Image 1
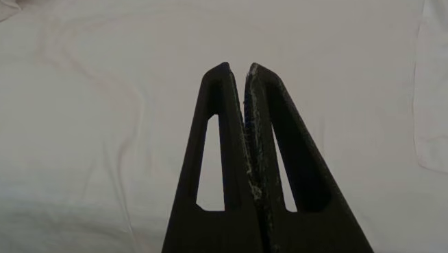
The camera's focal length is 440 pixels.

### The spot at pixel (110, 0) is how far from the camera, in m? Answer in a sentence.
In camera coordinates, the spot at pixel (110, 0) has a depth of 0.596 m.

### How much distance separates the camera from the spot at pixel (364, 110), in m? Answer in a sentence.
In camera coordinates, the spot at pixel (364, 110) has a depth of 0.457 m.

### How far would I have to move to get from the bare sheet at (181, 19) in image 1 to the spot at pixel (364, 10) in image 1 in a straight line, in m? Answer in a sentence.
The real-world distance between the bare sheet at (181, 19) in image 1 and the spot at pixel (364, 10) in image 1 is approximately 0.239 m.

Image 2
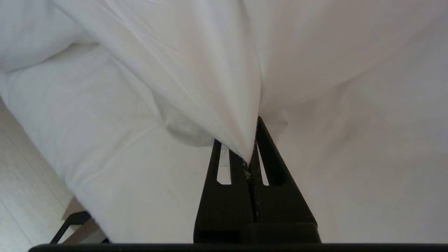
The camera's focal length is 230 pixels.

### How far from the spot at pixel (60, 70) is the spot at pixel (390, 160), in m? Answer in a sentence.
Measured in 3D, the distance from the spot at pixel (390, 160) to the spot at pixel (60, 70) is 0.363 m.

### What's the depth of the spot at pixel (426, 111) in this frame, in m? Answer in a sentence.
Seen from the camera, the spot at pixel (426, 111) lies at a depth of 0.193 m.

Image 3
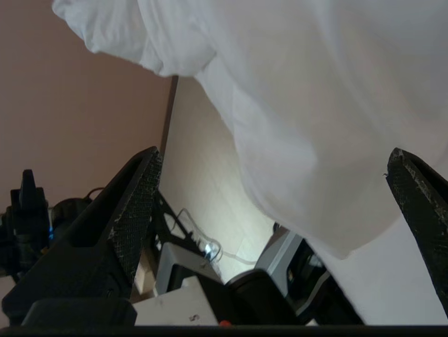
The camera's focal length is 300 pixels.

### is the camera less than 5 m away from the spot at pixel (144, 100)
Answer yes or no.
Yes.

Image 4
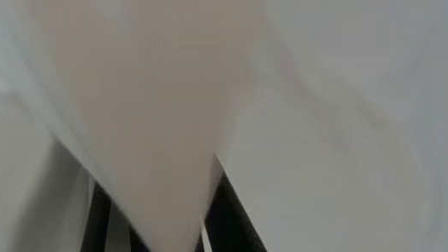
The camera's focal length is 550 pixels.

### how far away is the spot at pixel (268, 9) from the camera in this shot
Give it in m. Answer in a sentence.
The spot at pixel (268, 9) lies at roughly 0.324 m from the camera.

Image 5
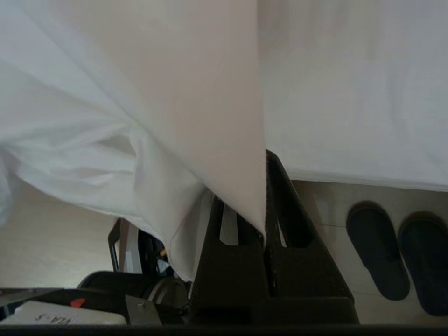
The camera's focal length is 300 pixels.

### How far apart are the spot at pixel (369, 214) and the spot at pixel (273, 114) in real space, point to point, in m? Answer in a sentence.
The segment joining the spot at pixel (369, 214) and the spot at pixel (273, 114) has a length of 0.664 m.

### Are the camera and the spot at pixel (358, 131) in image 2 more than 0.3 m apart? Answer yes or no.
No.

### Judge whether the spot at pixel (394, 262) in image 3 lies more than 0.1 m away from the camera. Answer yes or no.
Yes.

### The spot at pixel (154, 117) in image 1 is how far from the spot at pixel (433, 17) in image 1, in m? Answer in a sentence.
In the real scene, the spot at pixel (433, 17) in image 1 and the spot at pixel (154, 117) in image 1 are separated by 0.371 m, point to point.

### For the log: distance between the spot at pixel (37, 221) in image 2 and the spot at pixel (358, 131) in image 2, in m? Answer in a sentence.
In the real scene, the spot at pixel (37, 221) in image 2 and the spot at pixel (358, 131) in image 2 are separated by 1.249 m, point to point.

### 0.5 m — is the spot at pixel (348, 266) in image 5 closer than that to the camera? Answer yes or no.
No.

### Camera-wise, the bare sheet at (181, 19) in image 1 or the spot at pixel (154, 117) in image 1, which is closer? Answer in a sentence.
From the camera's viewpoint, the closer of the bare sheet at (181, 19) in image 1 and the spot at pixel (154, 117) in image 1 is the spot at pixel (154, 117) in image 1.

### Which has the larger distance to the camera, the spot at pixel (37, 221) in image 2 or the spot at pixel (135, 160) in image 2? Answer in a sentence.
As for the spot at pixel (37, 221) in image 2 and the spot at pixel (135, 160) in image 2, the farther away is the spot at pixel (37, 221) in image 2.

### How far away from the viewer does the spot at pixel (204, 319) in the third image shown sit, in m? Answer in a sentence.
The spot at pixel (204, 319) in the third image shown has a depth from the camera of 0.462 m.

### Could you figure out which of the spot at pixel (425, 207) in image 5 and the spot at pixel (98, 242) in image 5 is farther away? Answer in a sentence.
Between the spot at pixel (425, 207) in image 5 and the spot at pixel (98, 242) in image 5, the object deeper in the scene is the spot at pixel (98, 242) in image 5.

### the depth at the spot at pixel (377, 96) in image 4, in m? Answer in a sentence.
The camera's distance to the spot at pixel (377, 96) in image 4 comes out to 0.313 m.

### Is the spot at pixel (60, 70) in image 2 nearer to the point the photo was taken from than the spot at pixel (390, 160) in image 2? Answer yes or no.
No.

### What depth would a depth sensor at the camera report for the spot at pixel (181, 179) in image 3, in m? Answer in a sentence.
Along the camera's viewing axis, the spot at pixel (181, 179) in image 3 is 2.252 m out.

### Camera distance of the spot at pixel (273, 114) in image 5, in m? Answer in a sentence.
By my estimate, the spot at pixel (273, 114) in image 5 is 0.307 m from the camera.

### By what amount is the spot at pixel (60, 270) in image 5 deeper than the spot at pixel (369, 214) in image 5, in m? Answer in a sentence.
The distance from the camera to the spot at pixel (60, 270) in image 5 exceeds that to the spot at pixel (369, 214) in image 5 by 0.545 m.

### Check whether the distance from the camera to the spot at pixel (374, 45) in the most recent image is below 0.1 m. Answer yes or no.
No.

